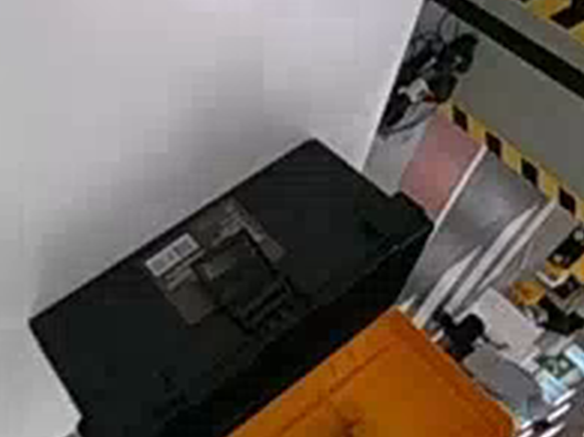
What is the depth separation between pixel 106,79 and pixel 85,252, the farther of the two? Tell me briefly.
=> 11.6 centimetres behind.
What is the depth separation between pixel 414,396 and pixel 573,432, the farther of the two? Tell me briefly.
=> 919.2 centimetres behind.
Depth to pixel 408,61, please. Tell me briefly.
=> Approximately 252.5 centimetres.
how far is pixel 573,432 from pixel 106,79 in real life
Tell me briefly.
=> Approximately 1081.2 centimetres.
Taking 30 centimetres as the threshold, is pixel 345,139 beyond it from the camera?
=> yes
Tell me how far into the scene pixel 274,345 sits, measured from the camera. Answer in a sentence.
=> I'd estimate 69.3 centimetres.
